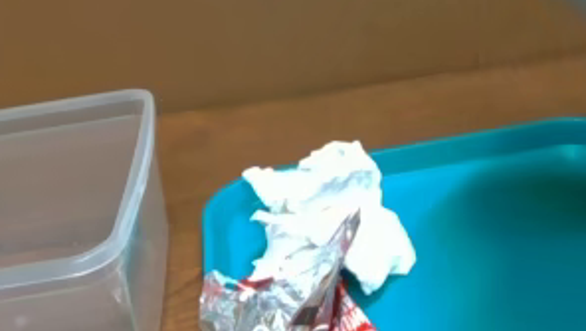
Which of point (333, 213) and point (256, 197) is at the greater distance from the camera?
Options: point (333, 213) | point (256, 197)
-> point (256, 197)
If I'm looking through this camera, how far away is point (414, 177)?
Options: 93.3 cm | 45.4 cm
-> 45.4 cm
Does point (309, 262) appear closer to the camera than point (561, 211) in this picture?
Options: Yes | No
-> Yes
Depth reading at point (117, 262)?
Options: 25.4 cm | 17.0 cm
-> 25.4 cm
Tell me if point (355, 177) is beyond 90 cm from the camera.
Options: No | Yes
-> No
